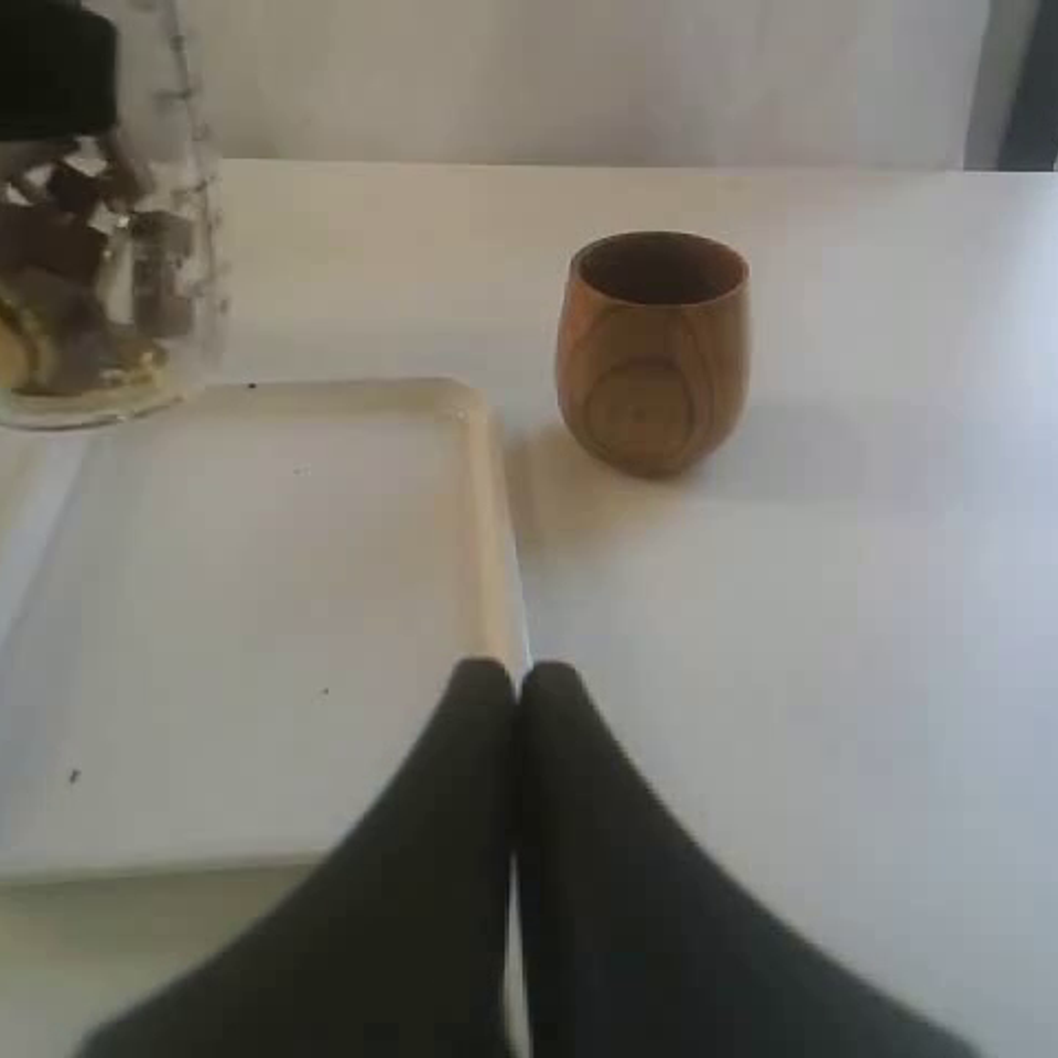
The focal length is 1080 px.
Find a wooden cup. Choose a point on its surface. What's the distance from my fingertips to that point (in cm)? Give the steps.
Where the fingertips would meet: pixel (515, 785), depth ≈ 12.0 cm
Wooden cup: pixel (657, 355), depth ≈ 41.3 cm
Forward = object depth − fingertip depth = 41.3 − 12.0 = 29.3 cm
Right of the fingertips ≈ 5.8 cm
Down from the fingertips ≈ -8.1 cm
Distance = √(forward² + right² + down²) = √(29.3² + 5.8² + (-8.1)²) = 30.9 cm
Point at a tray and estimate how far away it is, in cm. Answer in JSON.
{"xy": [243, 620], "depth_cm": 38.1}
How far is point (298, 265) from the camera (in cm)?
62.8
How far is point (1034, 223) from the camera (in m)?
0.665
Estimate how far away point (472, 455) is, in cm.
45.6
